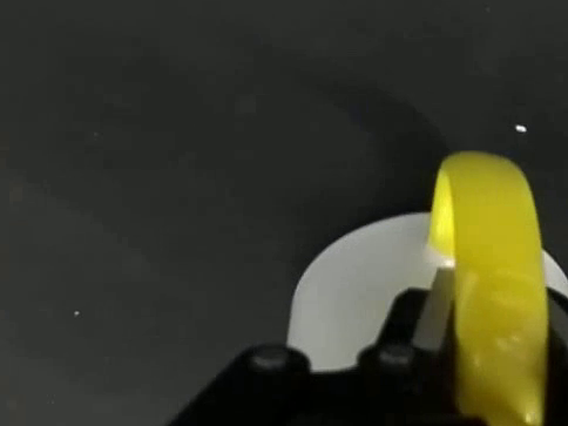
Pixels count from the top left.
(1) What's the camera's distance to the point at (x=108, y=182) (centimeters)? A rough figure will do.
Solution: ~22 cm
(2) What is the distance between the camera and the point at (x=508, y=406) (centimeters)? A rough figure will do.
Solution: ~14 cm
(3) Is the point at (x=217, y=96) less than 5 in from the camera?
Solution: No
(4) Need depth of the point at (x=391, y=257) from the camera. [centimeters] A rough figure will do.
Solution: ~20 cm
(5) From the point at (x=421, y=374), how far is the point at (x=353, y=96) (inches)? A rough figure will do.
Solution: ~3 in
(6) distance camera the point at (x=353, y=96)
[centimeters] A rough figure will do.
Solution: ~19 cm
